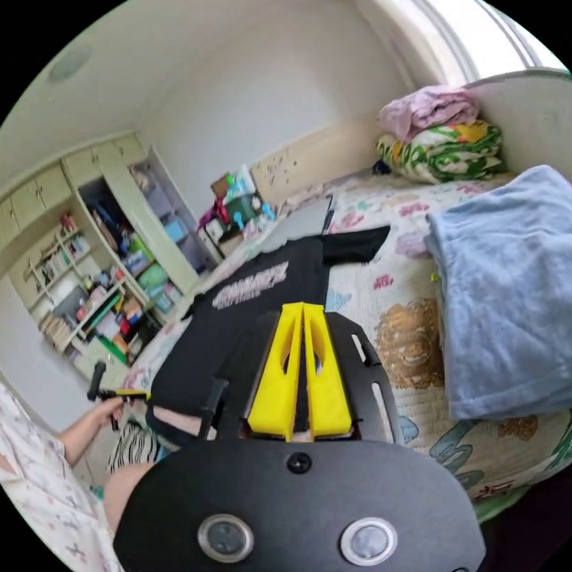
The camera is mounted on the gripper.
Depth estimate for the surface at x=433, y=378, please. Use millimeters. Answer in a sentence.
From the lens, the surface at x=433, y=378 is about 384 millimetres away.
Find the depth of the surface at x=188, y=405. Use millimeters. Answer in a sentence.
The image puts the surface at x=188, y=405 at a depth of 671 millimetres.
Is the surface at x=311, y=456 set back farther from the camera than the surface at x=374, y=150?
No
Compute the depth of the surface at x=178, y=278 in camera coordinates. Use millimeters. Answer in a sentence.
The estimated depth of the surface at x=178, y=278 from the camera is 4499 millimetres.
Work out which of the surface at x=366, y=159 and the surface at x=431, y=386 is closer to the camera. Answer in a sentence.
The nearer to the camera, of the surface at x=366, y=159 and the surface at x=431, y=386, is the surface at x=431, y=386.
